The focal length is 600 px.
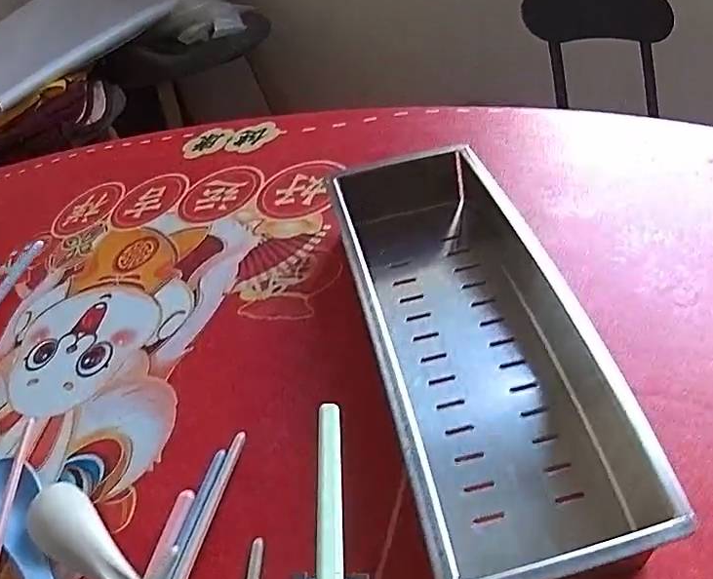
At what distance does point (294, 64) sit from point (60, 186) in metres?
0.809

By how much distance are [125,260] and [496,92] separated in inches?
39.42

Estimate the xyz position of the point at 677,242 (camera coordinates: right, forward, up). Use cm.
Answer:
(20.8, 35.4, 4.1)

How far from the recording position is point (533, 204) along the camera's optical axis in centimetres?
40.5

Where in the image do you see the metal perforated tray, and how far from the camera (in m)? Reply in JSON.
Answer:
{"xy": [506, 393], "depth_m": 0.286}

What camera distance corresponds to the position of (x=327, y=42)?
1.233 meters

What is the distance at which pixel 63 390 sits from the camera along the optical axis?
351mm

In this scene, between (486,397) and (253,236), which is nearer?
(486,397)

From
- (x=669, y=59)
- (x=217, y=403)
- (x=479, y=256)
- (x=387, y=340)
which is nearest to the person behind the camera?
(x=387, y=340)

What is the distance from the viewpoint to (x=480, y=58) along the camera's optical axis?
118.6 centimetres

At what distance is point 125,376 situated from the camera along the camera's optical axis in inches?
13.69

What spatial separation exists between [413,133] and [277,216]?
149 mm

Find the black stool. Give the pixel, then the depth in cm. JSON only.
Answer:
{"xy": [599, 22], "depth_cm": 83.1}

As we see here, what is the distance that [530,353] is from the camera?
0.993ft

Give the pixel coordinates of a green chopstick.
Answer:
(328,490)

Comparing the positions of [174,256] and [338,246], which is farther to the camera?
[174,256]

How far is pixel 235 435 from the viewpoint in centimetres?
29.8

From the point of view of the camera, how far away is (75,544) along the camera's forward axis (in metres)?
0.239

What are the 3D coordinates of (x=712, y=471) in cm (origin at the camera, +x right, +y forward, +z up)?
(16.6, 23.3, -7.4)

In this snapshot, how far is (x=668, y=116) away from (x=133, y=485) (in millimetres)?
1266
